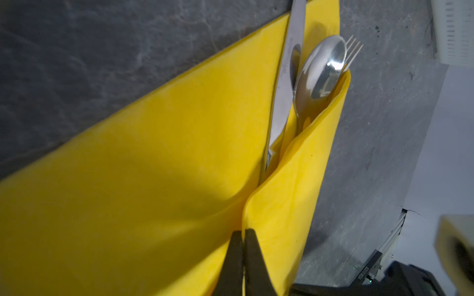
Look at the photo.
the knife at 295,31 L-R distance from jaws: right 0.032 metres
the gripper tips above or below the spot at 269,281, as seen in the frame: above
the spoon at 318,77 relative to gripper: right 0.047 metres, up 0.077 metres and forward 0.040 metres
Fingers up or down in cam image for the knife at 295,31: up
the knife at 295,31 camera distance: 0.091 metres
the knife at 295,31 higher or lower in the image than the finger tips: higher
